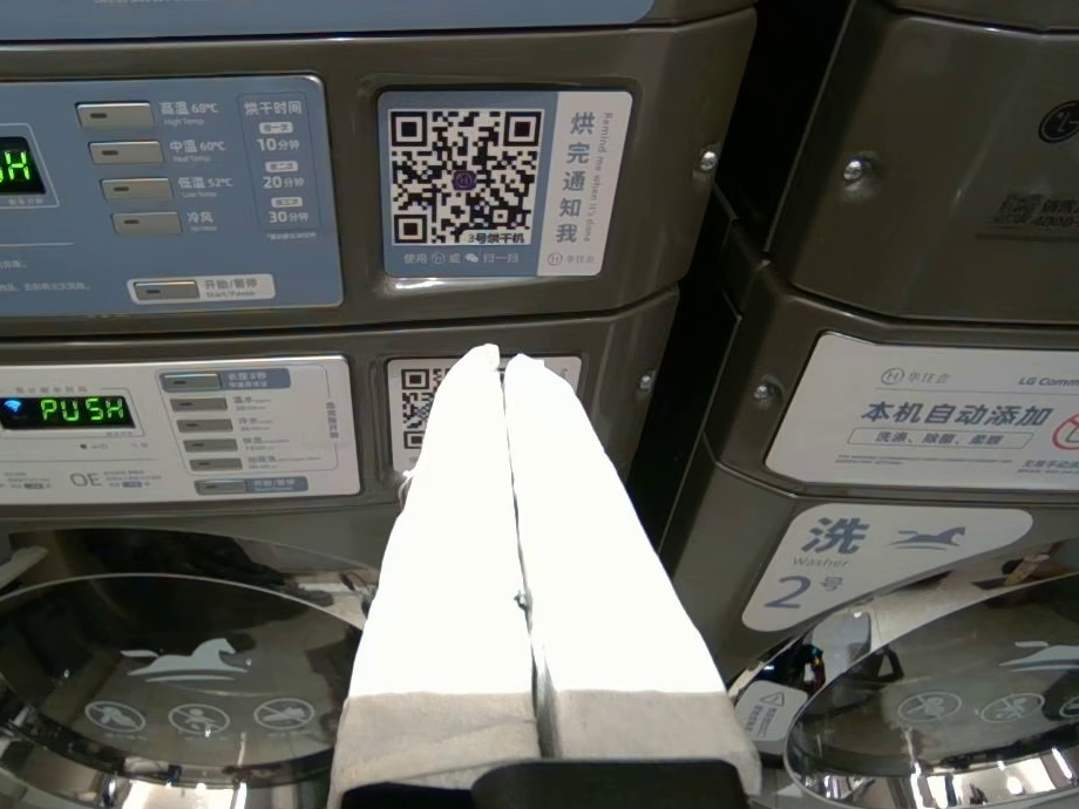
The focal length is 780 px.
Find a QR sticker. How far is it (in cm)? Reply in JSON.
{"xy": [489, 181], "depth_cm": 32.1}
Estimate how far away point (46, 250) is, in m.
0.324
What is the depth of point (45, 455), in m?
0.414
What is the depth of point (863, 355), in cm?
39.2
